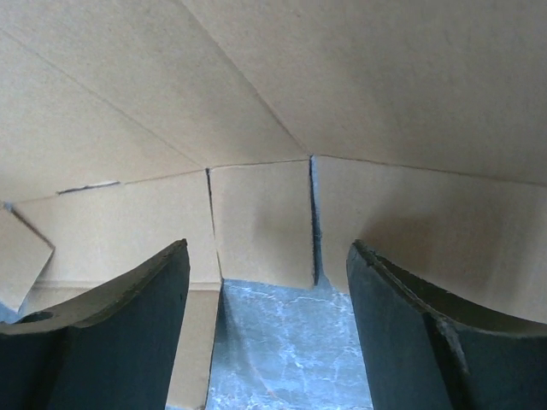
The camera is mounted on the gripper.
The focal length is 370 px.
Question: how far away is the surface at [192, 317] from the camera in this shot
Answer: 20.6cm

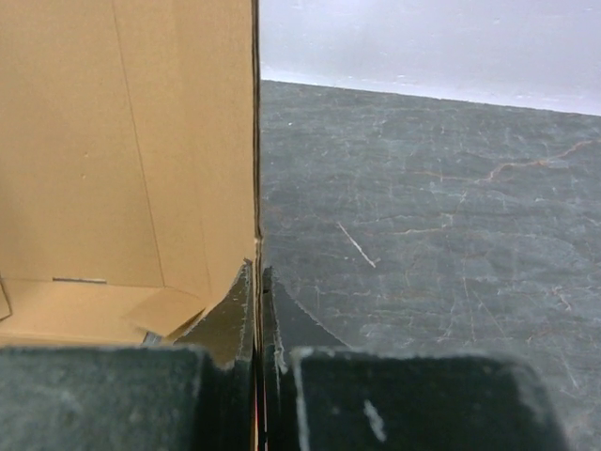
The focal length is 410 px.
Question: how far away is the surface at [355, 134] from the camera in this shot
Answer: 54.5cm

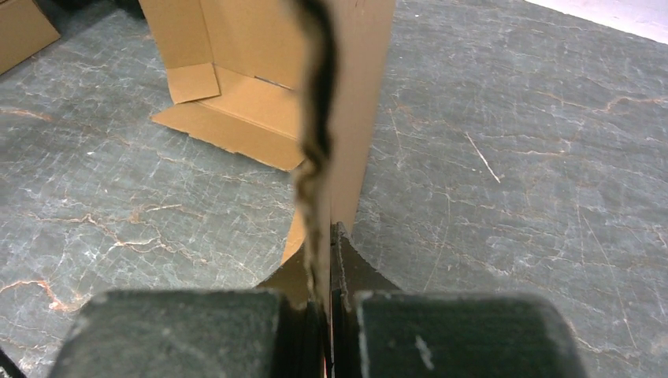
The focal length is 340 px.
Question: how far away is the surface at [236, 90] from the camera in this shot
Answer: 39.9cm

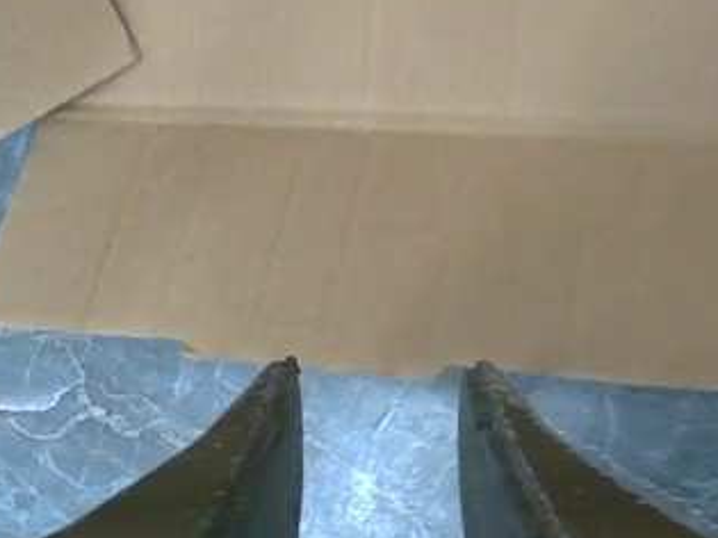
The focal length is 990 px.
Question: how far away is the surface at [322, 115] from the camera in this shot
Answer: 24.2cm

